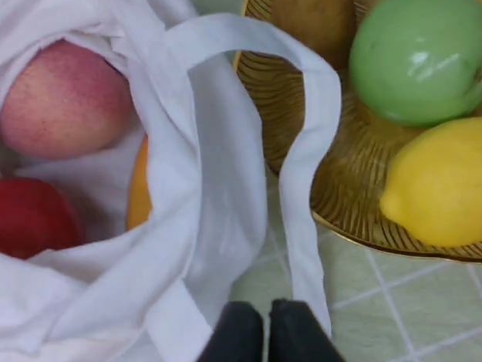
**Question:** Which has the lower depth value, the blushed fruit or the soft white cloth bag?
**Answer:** the soft white cloth bag

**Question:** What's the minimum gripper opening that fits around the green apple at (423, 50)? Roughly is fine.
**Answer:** 8 cm

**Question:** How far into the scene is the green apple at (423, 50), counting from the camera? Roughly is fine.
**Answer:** 36 cm

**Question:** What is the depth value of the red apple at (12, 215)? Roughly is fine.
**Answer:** 35 cm

